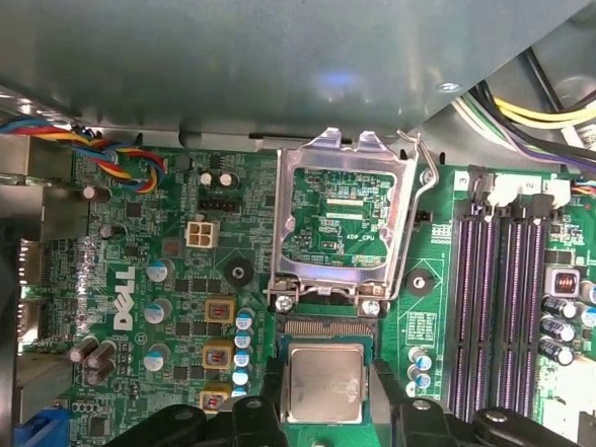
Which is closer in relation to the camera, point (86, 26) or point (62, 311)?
point (86, 26)

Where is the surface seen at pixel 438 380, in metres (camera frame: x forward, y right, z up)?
(0.168, 0.059, -0.066)

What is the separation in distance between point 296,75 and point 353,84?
0.01m

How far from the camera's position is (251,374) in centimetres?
16.5

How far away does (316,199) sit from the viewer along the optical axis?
0.543ft

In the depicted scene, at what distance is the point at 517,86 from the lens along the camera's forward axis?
0.578ft

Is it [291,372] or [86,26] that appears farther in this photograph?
[291,372]

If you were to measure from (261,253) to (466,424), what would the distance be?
9.4 centimetres

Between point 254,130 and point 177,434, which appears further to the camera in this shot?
point 254,130

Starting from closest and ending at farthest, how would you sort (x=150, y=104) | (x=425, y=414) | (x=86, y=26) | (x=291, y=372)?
(x=86, y=26)
(x=425, y=414)
(x=150, y=104)
(x=291, y=372)

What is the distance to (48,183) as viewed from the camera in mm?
144

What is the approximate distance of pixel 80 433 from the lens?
16.6 centimetres

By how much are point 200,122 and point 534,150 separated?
134 mm

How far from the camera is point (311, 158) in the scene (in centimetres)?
13.7

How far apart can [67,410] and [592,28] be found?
0.917 feet

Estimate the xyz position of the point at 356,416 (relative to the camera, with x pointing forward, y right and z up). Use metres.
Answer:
(0.162, 0.024, -0.078)

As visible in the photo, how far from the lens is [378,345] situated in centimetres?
16.6

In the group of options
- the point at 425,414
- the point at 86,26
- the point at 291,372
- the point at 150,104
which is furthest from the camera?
the point at 291,372

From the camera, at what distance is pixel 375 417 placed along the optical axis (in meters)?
0.14

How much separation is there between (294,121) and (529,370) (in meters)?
0.14

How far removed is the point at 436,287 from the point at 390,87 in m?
0.10

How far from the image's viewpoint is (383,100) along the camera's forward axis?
0.11m

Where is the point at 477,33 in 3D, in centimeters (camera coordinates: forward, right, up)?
(6.9, 3.1, 3.3)
